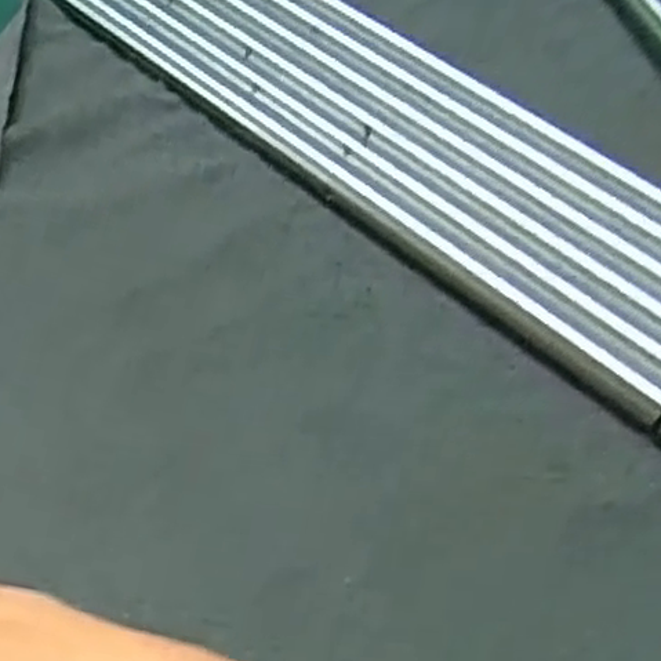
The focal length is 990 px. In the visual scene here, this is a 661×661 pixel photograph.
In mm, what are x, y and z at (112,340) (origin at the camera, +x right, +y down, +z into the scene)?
(-43, 2, 193)

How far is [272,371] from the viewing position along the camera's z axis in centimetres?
19.0

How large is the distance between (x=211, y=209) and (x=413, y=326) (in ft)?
0.173

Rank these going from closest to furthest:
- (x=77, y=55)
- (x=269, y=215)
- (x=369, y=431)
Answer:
1. (x=369, y=431)
2. (x=269, y=215)
3. (x=77, y=55)

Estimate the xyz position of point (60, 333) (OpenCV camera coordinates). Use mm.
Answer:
(-54, 0, 194)

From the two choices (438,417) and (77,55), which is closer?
(438,417)

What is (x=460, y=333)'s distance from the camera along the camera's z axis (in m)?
0.194

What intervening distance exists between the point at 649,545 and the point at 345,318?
7.0 centimetres

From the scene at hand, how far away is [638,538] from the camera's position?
16.8 cm

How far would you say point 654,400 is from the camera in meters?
0.180

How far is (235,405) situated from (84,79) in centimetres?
10.3

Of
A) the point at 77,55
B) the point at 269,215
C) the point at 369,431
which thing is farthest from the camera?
the point at 77,55

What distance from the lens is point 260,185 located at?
0.219m

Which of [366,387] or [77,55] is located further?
[77,55]

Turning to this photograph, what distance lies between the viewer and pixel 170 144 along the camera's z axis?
0.746 feet

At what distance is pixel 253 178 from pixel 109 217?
0.033 metres

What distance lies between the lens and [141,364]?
0.621 ft

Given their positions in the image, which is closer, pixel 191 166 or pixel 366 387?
pixel 366 387

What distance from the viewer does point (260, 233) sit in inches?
8.32

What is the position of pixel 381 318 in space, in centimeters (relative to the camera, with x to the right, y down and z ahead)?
(1.0, -0.2, 19.7)

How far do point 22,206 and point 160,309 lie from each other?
1.72 inches

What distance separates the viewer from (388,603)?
6.37 inches
